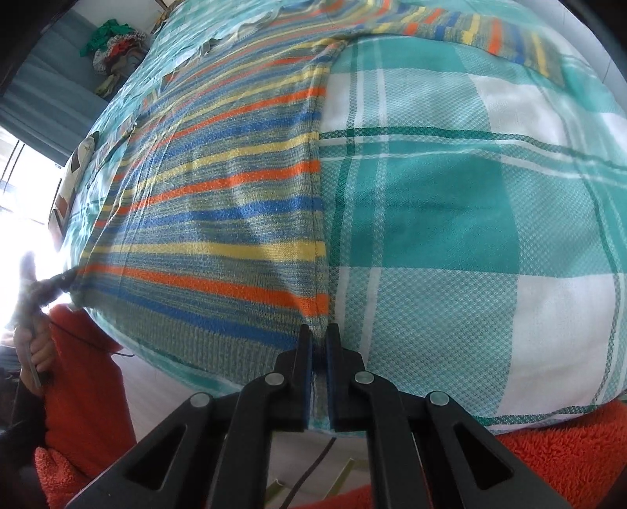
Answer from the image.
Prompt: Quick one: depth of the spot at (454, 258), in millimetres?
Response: About 103 millimetres.

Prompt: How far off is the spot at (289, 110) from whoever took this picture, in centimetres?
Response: About 15.8 centimetres from the camera.

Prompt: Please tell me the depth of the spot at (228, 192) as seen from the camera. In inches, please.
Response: I'd estimate 6.1 inches.

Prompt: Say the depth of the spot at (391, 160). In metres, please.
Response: Depth: 0.124 metres.

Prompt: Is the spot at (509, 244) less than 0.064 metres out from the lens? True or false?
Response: False

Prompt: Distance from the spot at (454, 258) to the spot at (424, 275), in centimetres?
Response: About 1.7 centimetres apart.

